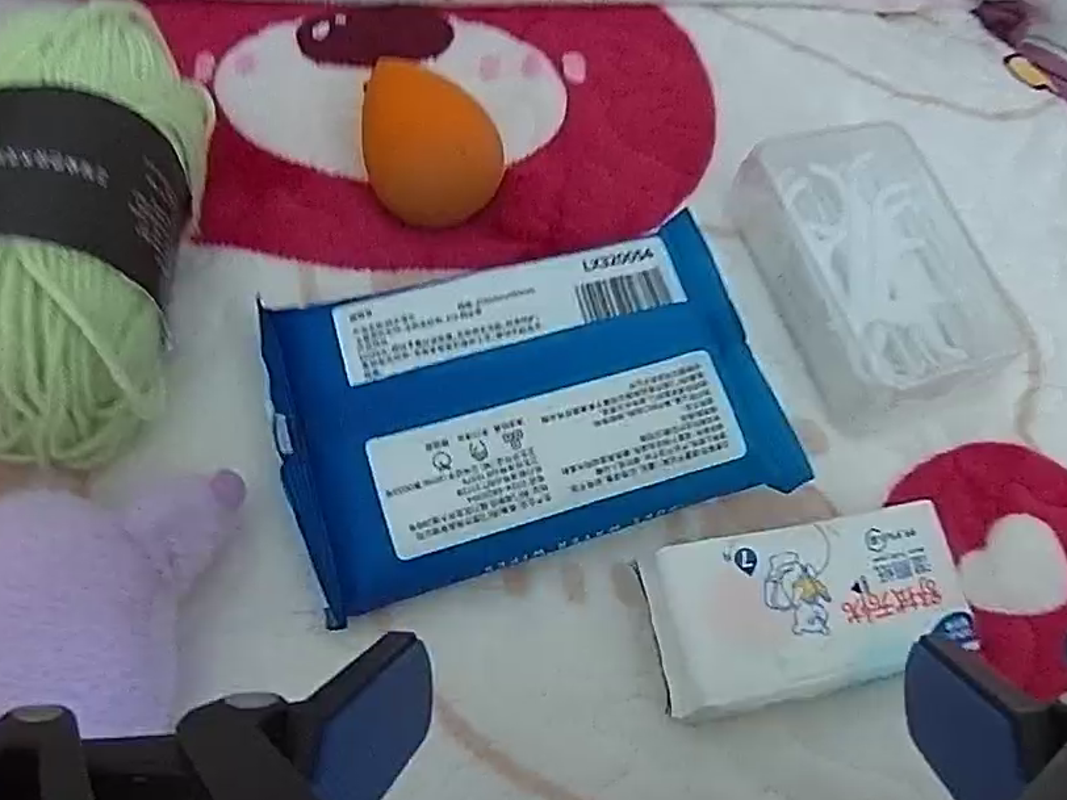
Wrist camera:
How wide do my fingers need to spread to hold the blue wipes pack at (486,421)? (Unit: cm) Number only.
7.3
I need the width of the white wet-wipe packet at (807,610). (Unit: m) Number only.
0.042
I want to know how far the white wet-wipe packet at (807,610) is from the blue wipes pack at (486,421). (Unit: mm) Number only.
90
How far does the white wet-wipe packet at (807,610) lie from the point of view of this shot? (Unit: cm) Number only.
23.1
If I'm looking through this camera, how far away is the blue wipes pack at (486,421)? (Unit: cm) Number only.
23.4
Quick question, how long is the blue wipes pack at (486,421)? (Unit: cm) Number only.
12.3
